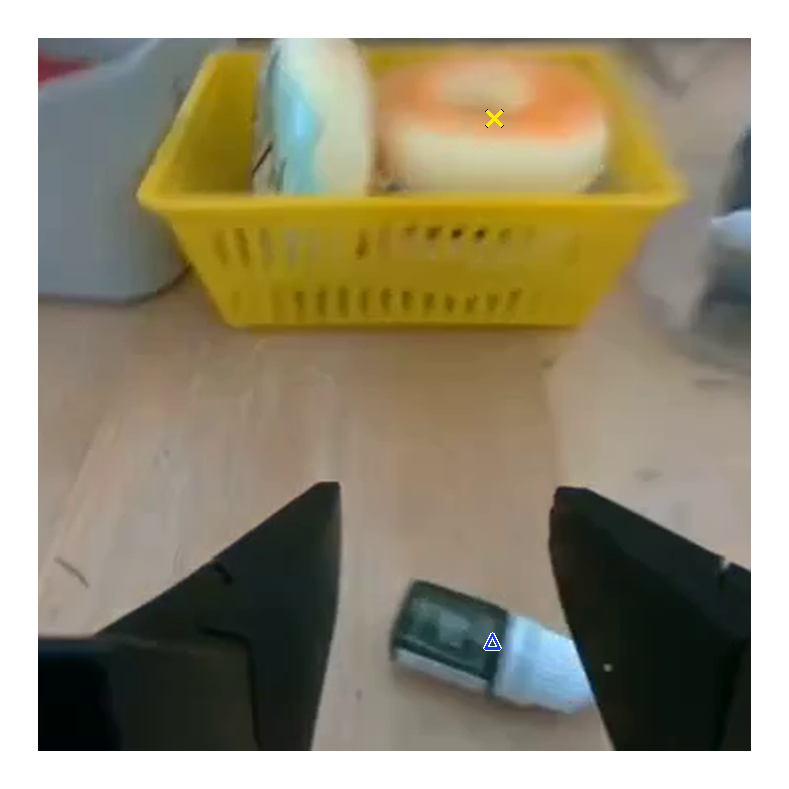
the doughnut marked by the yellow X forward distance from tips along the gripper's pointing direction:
12 cm
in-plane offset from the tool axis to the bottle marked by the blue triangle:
right 1 cm; down 4 cm
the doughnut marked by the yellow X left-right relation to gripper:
right
